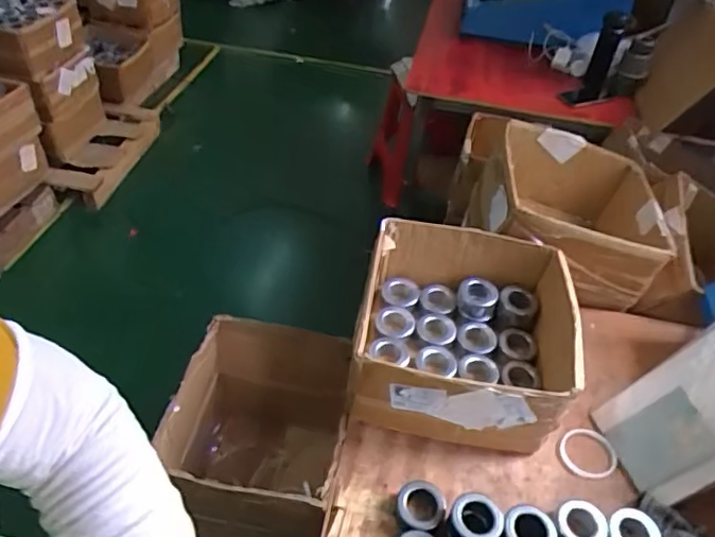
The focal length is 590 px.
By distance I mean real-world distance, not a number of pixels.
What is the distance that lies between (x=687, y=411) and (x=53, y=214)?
202.0 centimetres

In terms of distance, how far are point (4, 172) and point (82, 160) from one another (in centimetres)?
27.0

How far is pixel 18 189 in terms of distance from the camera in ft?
6.508

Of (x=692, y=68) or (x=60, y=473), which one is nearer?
(x=60, y=473)

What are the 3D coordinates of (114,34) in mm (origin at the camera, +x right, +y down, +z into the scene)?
(-942, -905, 2291)

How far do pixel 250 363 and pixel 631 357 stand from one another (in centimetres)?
72.1

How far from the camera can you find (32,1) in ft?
6.063

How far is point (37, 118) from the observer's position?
187.0 cm

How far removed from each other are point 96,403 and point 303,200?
2.081m

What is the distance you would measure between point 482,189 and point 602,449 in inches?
20.78

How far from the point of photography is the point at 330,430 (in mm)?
1202

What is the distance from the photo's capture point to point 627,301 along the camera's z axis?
44.77 inches

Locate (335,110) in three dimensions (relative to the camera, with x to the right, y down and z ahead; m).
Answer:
(-0.106, -0.771, 2.897)

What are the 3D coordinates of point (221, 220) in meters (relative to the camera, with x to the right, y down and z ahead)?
(-0.548, -0.194, 2.381)

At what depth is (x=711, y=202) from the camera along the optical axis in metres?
1.348

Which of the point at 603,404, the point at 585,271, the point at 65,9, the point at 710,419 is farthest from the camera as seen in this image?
the point at 65,9

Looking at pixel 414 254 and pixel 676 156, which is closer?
pixel 414 254

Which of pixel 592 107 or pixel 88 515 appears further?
pixel 592 107

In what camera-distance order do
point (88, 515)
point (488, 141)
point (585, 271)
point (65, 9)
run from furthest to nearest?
point (65, 9), point (488, 141), point (585, 271), point (88, 515)

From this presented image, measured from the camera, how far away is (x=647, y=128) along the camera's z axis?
1606mm

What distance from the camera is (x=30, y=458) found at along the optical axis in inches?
12.76

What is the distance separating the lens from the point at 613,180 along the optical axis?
1275mm

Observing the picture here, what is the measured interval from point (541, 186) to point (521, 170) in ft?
0.192
